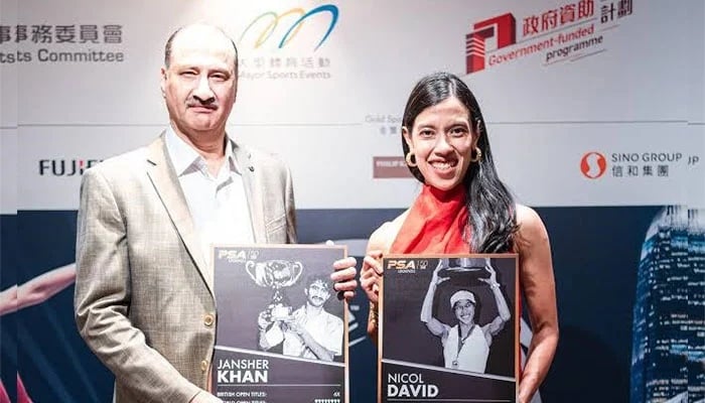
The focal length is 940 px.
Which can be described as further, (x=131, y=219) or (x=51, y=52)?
(x=51, y=52)

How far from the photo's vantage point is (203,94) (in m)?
2.82

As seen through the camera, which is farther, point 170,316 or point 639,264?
point 639,264

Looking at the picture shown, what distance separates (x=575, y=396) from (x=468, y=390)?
1622 millimetres

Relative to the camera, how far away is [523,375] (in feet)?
9.83

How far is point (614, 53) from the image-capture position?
13.5ft

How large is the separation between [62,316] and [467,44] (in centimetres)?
213

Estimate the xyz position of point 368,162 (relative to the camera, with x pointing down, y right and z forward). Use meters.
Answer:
(-0.17, 0.07, 4.10)

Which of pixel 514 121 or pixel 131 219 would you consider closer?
pixel 131 219

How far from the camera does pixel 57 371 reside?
4105mm

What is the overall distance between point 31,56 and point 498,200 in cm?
224

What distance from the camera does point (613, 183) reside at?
4152 millimetres

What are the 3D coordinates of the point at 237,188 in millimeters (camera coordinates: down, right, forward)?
(-40, -366, 2977)

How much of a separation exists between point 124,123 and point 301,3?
0.92m

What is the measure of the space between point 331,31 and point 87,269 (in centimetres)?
178

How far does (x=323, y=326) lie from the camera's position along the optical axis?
109 inches

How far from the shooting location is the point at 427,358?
2773 mm

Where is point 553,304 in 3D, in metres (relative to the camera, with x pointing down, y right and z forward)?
(0.33, 0.65, 3.04)

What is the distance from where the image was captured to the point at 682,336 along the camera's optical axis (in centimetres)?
420

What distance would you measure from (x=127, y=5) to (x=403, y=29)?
120 cm

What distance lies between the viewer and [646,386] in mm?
4195
